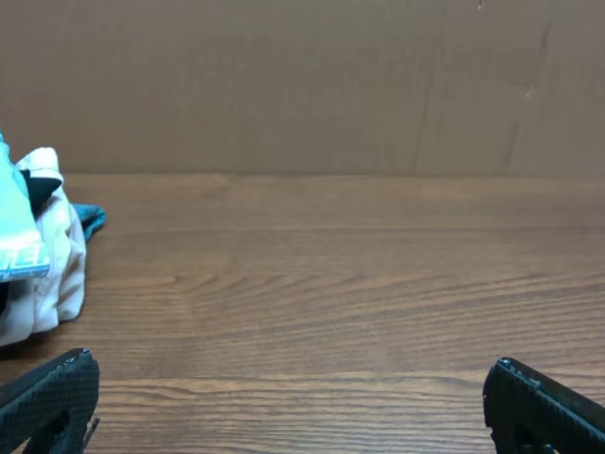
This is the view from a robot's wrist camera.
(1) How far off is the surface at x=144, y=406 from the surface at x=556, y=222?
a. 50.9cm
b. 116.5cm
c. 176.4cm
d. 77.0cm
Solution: a. 50.9cm
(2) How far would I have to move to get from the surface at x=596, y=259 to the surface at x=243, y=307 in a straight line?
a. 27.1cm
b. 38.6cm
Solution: b. 38.6cm
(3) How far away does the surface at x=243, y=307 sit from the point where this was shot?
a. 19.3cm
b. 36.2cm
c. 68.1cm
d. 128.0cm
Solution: b. 36.2cm
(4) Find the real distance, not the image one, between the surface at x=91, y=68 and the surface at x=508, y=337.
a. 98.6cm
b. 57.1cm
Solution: b. 57.1cm
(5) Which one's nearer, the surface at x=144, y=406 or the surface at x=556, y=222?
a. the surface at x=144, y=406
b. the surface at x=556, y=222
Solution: a. the surface at x=144, y=406
